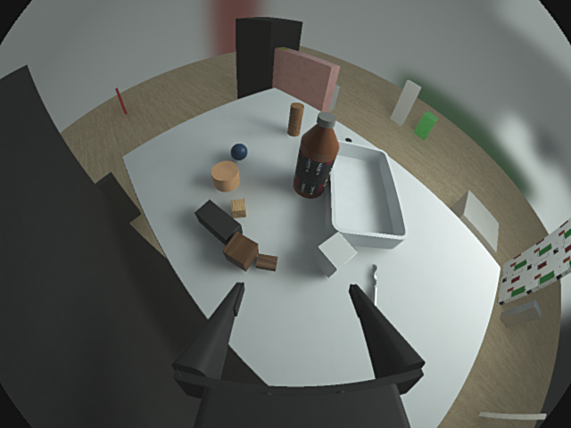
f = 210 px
1. Can you tell how far the bottle at column 316, row 157 is from the camera?
0.326 meters
2. Along the camera's viewing axis, how much farther is the point at column 295, row 25 than the cylinder at column 226, row 176?
0.991 meters
3. the depth at the point at column 375, row 224?
0.398 meters
4. Distance between the cube at column 241, row 251 and the block at column 266, row 262 please
0.046 meters
5. How far does the camera sit from the cube at column 241, row 251?
0.305 meters
6. From the point at column 375, row 224, how far is the point at column 364, row 262?
0.090 meters
7. How much distance separates the camera from the block at column 266, row 262?
0.325 meters
8. Tell me the distance from the viewpoint to the point at column 251, row 118.
0.563 meters
